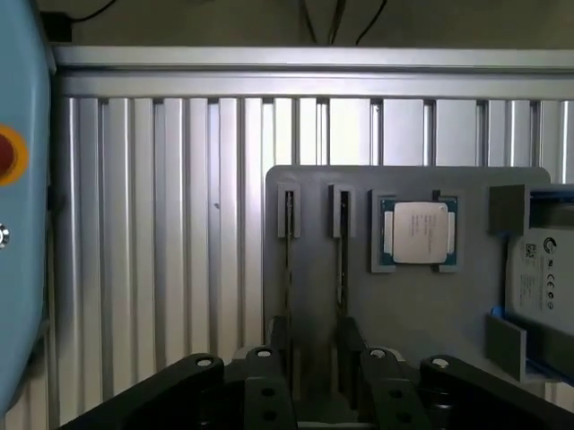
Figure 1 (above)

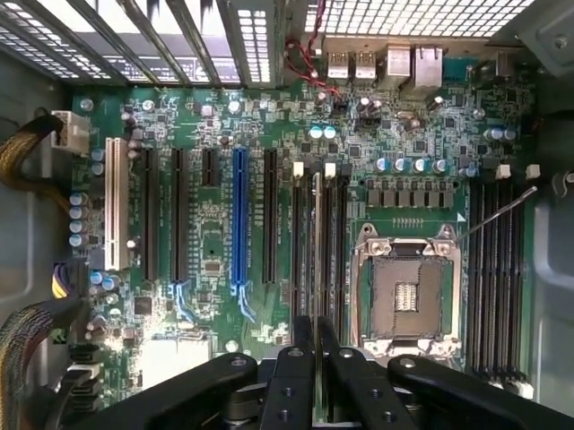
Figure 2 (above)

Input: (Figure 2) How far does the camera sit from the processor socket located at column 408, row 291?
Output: approximately 24.5 centimetres
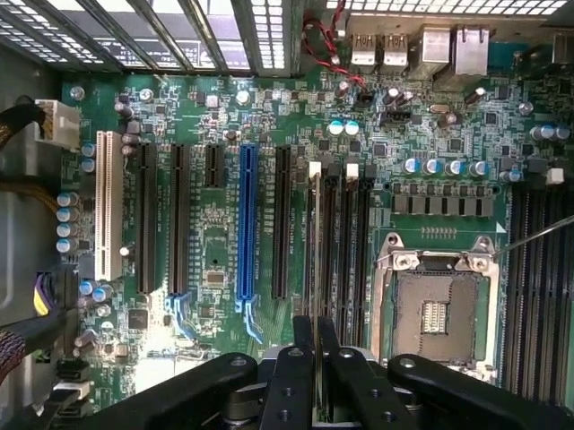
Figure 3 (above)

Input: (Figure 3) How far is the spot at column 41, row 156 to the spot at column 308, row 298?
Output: approximately 17.9 centimetres
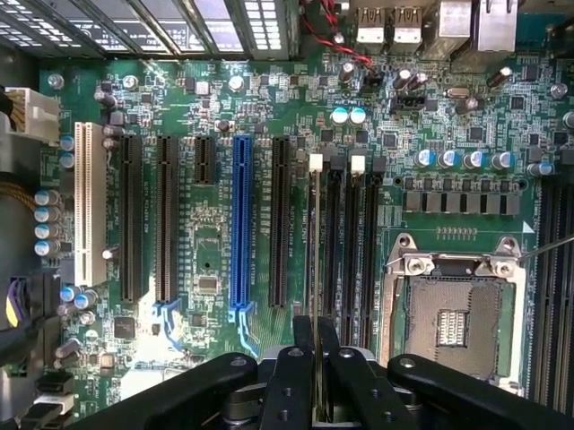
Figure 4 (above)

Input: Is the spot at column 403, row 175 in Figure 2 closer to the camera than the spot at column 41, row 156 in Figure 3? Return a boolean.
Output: false
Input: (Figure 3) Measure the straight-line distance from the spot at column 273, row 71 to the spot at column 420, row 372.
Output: approximately 17.1 centimetres
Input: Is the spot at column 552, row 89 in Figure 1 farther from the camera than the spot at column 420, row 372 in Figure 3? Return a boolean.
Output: true
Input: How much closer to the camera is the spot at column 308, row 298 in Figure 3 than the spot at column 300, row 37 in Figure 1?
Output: 90.5 centimetres
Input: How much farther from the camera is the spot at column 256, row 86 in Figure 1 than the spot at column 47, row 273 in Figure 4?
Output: 7.0 centimetres
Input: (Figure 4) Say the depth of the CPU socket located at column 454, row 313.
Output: approximately 19.1 centimetres
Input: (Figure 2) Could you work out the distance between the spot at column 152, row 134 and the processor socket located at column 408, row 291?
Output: approximately 20.7 centimetres
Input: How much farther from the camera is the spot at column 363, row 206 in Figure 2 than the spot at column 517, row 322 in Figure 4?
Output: 5.4 centimetres
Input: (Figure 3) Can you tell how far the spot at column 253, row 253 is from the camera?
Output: approximately 21.3 centimetres
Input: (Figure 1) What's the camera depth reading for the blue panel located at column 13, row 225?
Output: approximately 21.4 centimetres
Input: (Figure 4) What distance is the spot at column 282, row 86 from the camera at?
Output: approximately 19.0 centimetres
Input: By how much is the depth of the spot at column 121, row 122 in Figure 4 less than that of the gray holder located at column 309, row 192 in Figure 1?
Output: 6.0 centimetres
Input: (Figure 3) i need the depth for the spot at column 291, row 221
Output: approximately 21.4 centimetres
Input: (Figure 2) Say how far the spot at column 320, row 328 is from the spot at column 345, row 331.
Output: approximately 11.7 centimetres
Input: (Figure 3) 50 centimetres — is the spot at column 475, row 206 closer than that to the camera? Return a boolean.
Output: true
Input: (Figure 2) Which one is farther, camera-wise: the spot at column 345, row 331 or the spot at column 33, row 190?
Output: the spot at column 345, row 331
